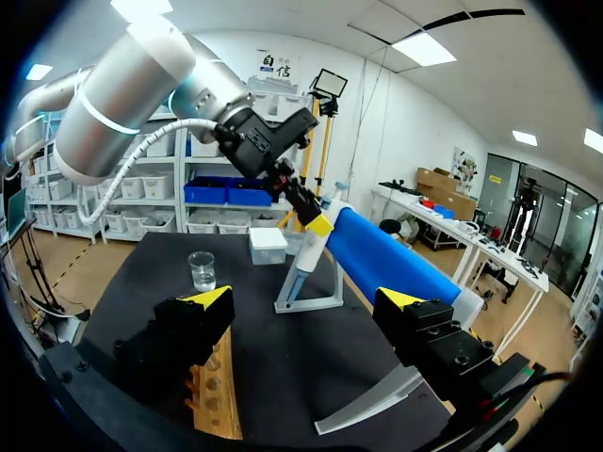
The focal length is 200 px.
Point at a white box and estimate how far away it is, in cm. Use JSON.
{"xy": [267, 240], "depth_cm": 59.4}
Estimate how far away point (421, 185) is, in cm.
291.3
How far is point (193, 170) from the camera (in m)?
1.972
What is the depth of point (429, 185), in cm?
273.8
